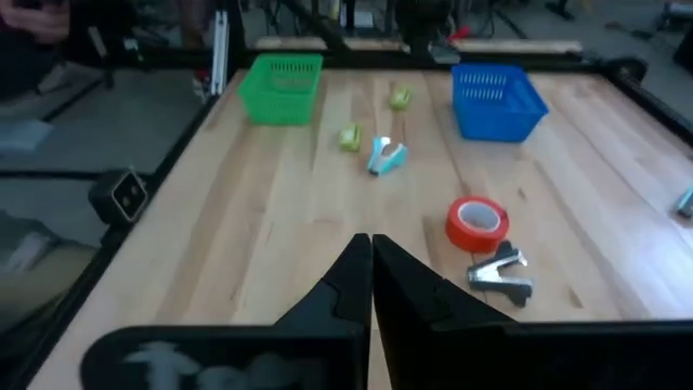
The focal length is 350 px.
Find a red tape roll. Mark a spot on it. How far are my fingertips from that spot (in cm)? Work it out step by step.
Where the fingertips would meet: pixel (378, 254), depth: about 10.9 cm
Red tape roll: pixel (478, 223), depth: about 36.6 cm
Forward = object depth - fingertip depth = 36.6 - 10.9 = 25.7 cm
Right of the fingertips: about 12.9 cm
Down from the fingertips: about 1.2 cm
Straight-line distance = sqrt(forward^2 + right^2 + down^2) = sqrt(25.7^2 + 12.9^2 + 1.2^2) = 28.8 cm
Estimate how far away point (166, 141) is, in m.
1.908
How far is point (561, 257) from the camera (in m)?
0.356
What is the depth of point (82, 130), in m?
1.988
